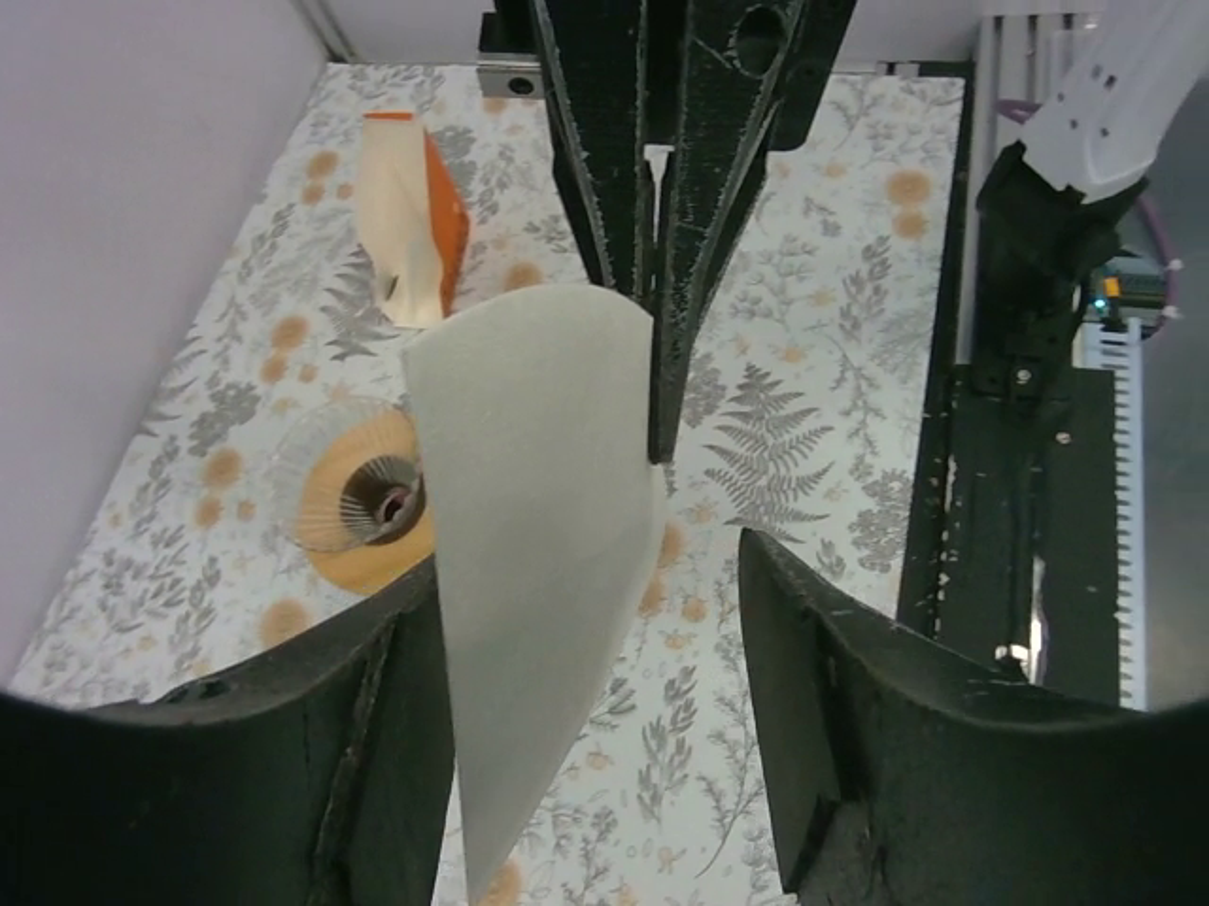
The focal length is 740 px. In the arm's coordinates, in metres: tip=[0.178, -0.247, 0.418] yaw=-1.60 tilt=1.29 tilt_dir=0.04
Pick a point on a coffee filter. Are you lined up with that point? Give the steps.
Coffee filter: pixel (539, 548)
Where the gripper would land if lowered vertically: (605, 552)
Error right in the picture ≈ -0.003 m
Error up in the picture ≈ -0.008 m
Picture right, in the arm's axes = (cos(yaw), sin(yaw)) = (cos(-1.60), sin(-1.60)) = (-0.029, -1.000)
Picture up, in the arm's axes = (-sin(yaw), cos(yaw)) = (1.000, -0.029)
Move = error right × picture right + error up × picture up = -0.003 × (-0.029, -1.000) + (-0.008) × (1.000, -0.029) = (-0.008, 0.003) m
New position = tip + move = (0.178, -0.247) + (-0.008, 0.003) = (0.170, -0.244) m
Length of the move = √((-0.008)² + 0.003²) = 0.009 m
Lined up (within 0.02 m)? 0.009 < 0.02, so yes
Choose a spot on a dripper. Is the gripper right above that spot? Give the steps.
Dripper: pixel (340, 538)
Where the gripper would land if lowered vertically: (605, 552)
Error right in the picture ≈ -0.231 m
Error up in the picture ≈ 0.097 m
Picture right, in the arm's axes = (cos(yaw), sin(yaw)) = (cos(-1.60), sin(-1.60)) = (-0.029, -1.000)
Picture up, in the arm's axes = (-sin(yaw), cos(yaw)) = (1.000, -0.029)
Move = error right × picture right + error up × picture up = -0.231 × (-0.029, -1.000) + 0.097 × (1.000, -0.029) = (0.104, 0.228) m
New position = tip + move = (0.178, -0.247) + (0.104, 0.228) = (0.282, -0.019) m
Length of the move = √(0.104² + 0.228²) = 0.251 m
Lined up (within 0.02 m)? 0.251 ≥ 0.02, so no
